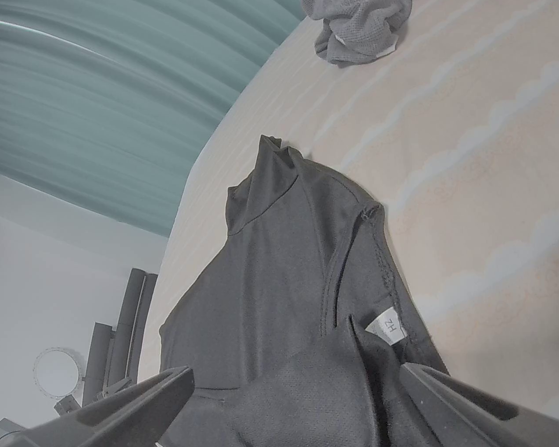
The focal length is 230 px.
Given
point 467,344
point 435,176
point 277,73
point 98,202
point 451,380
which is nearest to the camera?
point 451,380

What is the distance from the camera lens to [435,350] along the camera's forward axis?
3.45 inches

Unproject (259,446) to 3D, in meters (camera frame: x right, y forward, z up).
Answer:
(-0.018, 0.121, -0.165)

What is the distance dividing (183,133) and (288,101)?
1520 mm

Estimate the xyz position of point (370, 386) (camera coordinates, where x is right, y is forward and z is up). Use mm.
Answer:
(47, 93, -83)

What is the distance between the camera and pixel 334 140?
0.788 ft

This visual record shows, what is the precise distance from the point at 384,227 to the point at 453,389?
0.111 m

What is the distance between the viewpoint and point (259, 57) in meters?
1.261

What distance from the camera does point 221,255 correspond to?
361 millimetres

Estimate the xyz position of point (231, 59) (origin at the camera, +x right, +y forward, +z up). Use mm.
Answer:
(-306, 1264, 1022)

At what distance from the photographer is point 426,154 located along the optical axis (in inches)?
5.57

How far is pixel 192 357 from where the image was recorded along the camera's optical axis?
0.327 metres

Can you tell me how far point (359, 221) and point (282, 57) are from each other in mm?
831

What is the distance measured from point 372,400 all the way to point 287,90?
540mm

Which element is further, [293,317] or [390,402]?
[293,317]

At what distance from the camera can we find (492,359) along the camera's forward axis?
6.6 cm

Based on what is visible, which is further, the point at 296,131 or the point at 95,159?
the point at 95,159

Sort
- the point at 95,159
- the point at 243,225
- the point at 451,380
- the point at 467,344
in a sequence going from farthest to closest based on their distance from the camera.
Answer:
the point at 95,159, the point at 243,225, the point at 467,344, the point at 451,380

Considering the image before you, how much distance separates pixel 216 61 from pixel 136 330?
2.233 metres

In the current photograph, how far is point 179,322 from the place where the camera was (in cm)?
44.3

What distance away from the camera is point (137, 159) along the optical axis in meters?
1.794

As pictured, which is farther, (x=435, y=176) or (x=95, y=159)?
(x=95, y=159)

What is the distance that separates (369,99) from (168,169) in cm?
203.9
